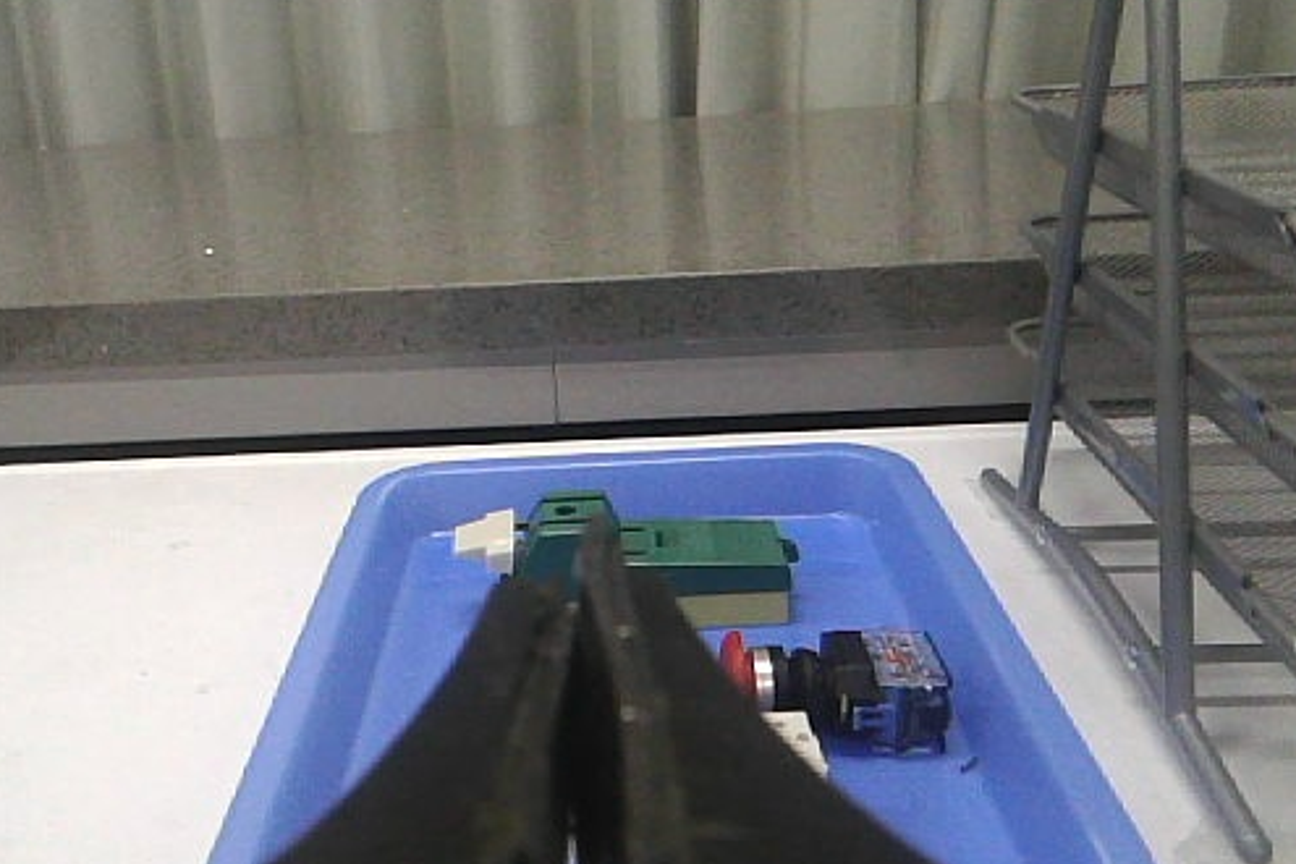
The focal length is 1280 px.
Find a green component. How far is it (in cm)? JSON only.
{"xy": [723, 566], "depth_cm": 51.9}
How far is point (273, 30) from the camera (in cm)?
126.2
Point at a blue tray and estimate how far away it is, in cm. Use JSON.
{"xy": [1017, 807], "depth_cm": 40.1}
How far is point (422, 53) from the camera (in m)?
1.255
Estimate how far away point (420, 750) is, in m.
0.086
